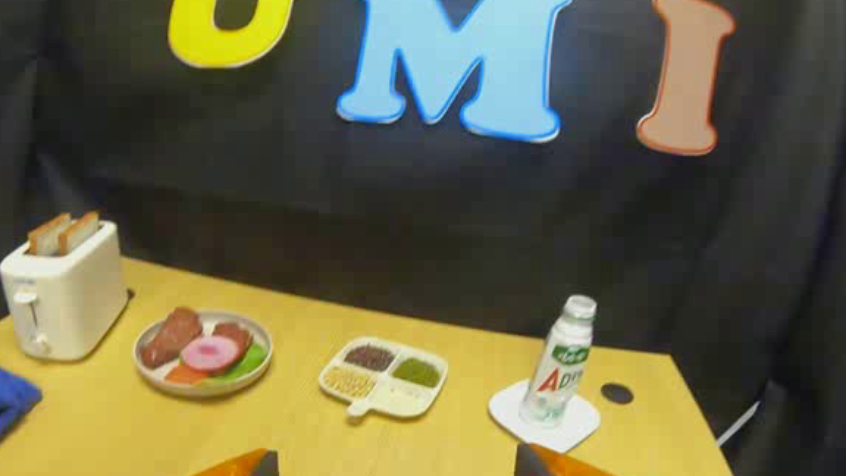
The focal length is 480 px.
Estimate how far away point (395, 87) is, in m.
0.76
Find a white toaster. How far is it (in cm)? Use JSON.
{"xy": [66, 290], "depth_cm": 54.2}
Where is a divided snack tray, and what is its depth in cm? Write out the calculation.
Position in the image: (366, 382)
Edge pixels: (319, 378), (445, 378)
Size in the image = 445 - 319 = 126 px
Real size ≈ 17.4 cm
Depth = focal length * real size / size in the image = 480 * 17.4 / 126 = 66.3 cm
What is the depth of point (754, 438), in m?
0.68
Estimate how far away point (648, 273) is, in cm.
76.4
